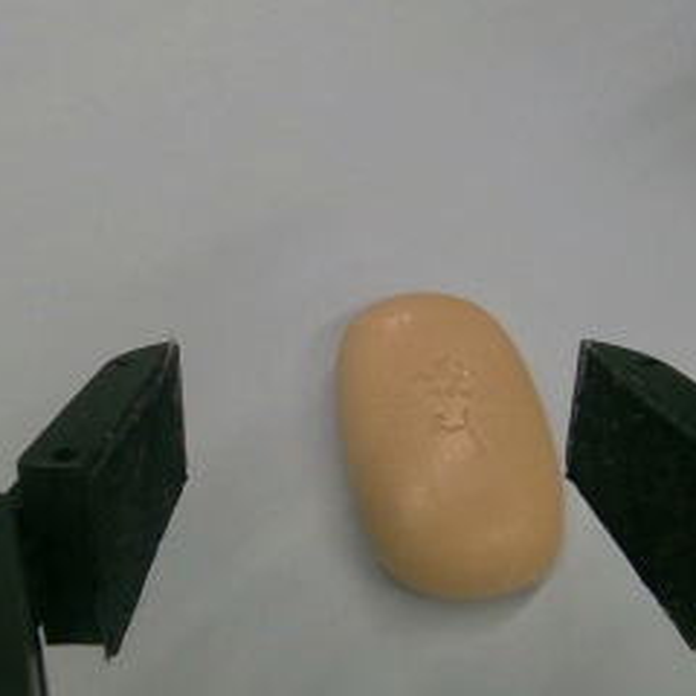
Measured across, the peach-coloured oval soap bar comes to 5.5 cm.
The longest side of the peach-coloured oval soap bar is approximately 8.7 cm.
